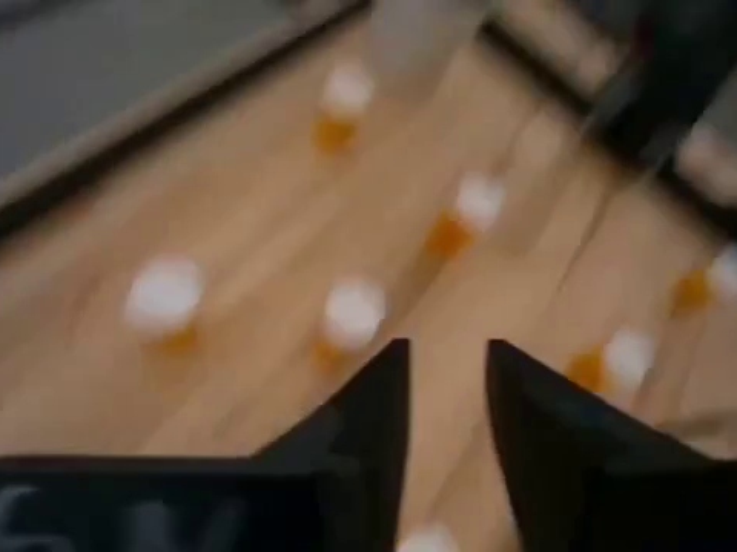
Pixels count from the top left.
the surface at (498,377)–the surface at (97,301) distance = 38.2 centimeters.
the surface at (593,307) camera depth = 52.8 centimeters.
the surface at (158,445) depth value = 36.7 centimeters.
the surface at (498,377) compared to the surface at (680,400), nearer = The surface at (498,377).
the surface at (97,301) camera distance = 39.7 centimeters.
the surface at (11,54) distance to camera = 141.1 centimeters.
